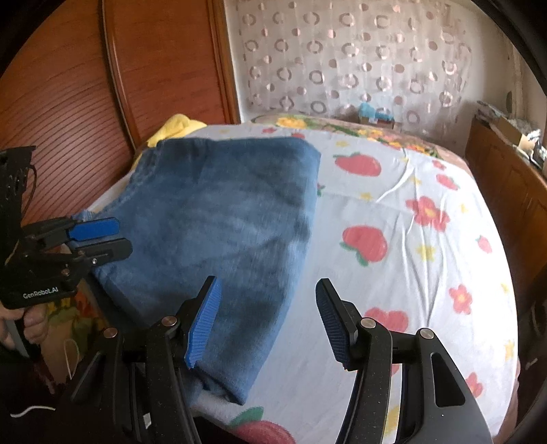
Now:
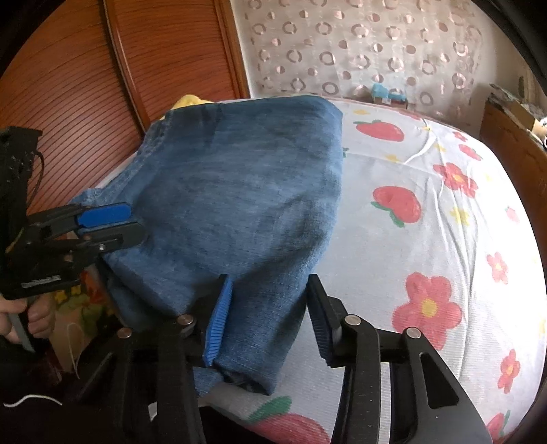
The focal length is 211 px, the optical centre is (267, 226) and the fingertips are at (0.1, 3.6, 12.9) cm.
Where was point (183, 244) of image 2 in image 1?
[172, 273]
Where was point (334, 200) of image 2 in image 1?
[304, 243]
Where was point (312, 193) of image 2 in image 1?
[286, 236]
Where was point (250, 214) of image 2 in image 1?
[232, 254]
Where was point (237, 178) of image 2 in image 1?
[221, 220]
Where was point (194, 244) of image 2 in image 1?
[183, 274]
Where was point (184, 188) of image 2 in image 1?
[175, 224]
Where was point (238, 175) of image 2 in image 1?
[223, 216]
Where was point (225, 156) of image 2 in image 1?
[212, 195]
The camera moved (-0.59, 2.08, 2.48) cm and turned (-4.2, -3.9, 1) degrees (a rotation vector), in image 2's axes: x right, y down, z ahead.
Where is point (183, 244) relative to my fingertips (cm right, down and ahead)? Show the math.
Match in image 1: (172, 273)
Lens distortion: too large to triangulate
Depth ≈ 13.7 cm
Right of the camera ≈ -5.8 cm
Down from the camera ≈ 1.2 cm
From the fingertips = (right, down, depth) − fingertips = (-5.8, 1.2, 13.7) − (0.1, 3.6, 12.9) = (-5.9, -2.4, 0.8) cm
Between the fingers? no
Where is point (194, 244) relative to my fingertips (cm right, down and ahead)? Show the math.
Match in image 1: (183, 274)
Lens distortion: too large to triangulate
Depth ≈ 13.5 cm
Right of the camera ≈ -4.9 cm
Down from the camera ≈ 1.2 cm
From the fingertips = (right, down, depth) − fingertips = (-4.9, 1.2, 13.5) − (0.1, 3.6, 12.9) = (-5.0, -2.4, 0.6) cm
Between the fingers? no
